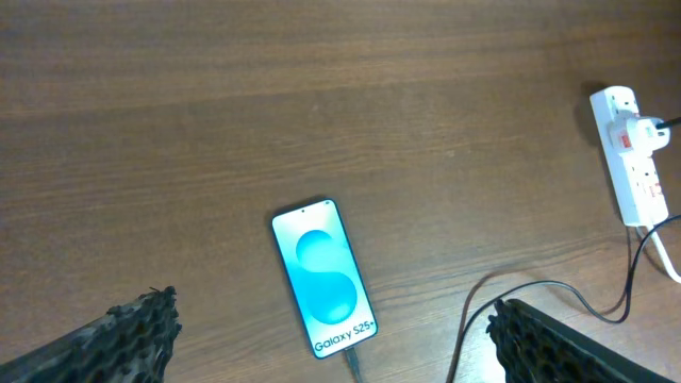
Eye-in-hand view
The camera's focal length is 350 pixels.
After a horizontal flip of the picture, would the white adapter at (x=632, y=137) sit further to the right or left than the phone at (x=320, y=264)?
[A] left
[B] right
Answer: A
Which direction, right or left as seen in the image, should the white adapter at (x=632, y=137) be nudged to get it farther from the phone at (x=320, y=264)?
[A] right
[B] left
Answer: A
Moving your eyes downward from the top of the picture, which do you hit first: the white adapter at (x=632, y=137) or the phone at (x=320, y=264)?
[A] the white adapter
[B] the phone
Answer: A
